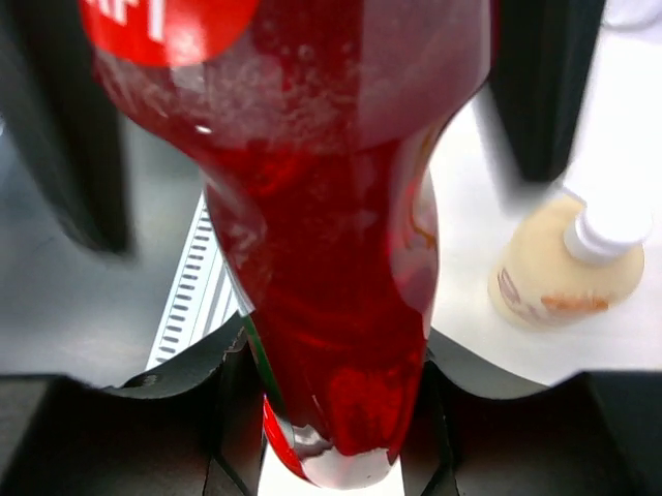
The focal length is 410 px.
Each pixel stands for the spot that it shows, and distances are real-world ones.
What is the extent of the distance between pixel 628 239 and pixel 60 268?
1.749 ft

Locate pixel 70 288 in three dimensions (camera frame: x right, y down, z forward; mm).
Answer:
(-297, 41, 451)

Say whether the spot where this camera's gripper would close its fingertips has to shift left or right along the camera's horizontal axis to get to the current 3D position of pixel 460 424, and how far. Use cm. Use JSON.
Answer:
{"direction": "right", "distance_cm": 2.1}

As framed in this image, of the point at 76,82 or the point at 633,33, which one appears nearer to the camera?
the point at 76,82

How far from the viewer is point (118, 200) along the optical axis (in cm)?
6.9

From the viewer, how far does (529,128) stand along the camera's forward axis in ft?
0.240

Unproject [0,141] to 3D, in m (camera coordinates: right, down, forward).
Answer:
(-0.462, -0.154, 0.552)

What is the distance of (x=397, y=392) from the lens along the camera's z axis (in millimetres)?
80

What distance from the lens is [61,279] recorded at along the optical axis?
1.502 ft

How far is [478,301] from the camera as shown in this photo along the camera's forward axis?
1.192 ft

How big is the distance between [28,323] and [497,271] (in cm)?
49.3

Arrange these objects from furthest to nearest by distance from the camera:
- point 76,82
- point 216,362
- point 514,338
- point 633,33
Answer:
point 633,33
point 514,338
point 216,362
point 76,82

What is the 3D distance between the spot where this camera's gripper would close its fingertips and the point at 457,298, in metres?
0.247

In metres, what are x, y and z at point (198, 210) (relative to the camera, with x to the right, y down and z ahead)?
(-0.152, -0.047, 0.449)

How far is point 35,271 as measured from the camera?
468mm

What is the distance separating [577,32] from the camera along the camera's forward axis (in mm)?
60

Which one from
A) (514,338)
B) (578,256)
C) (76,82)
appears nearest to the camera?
(76,82)

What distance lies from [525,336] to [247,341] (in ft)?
1.029

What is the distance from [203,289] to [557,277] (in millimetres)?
324

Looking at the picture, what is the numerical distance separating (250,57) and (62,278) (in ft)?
1.680

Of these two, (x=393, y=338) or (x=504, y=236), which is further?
(x=504, y=236)

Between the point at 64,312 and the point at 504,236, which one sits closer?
the point at 504,236

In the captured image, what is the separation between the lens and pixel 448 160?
41.1cm

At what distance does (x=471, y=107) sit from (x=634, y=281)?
0.256m

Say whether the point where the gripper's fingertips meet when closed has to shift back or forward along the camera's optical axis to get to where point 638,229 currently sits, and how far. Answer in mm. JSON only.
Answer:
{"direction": "forward", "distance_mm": 48}

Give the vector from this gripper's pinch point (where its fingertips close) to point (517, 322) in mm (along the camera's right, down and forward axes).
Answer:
(154, 39, 187)

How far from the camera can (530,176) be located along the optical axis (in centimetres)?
7.5
